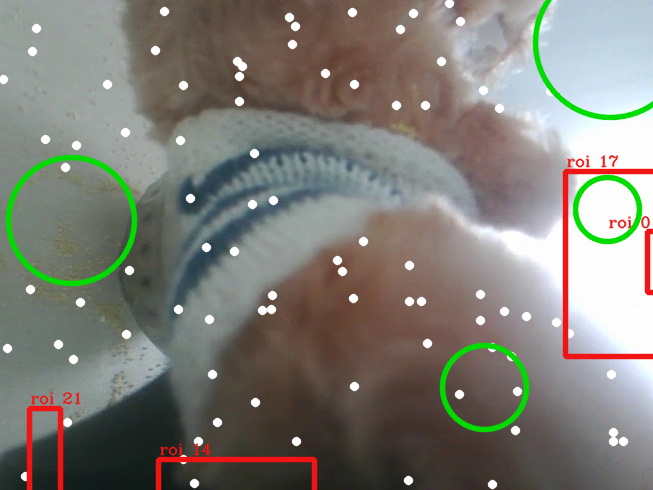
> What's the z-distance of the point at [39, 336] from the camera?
About 24.1 cm.
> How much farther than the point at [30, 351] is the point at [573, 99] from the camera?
The point at [573, 99] is farther by 64.6 cm.
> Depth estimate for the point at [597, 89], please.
It's about 86.0 cm away.
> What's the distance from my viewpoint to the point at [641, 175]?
Estimated at 92.8 cm.
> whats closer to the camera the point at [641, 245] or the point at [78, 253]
That would be the point at [78, 253].
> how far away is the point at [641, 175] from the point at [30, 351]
Approximately 100.6 cm.
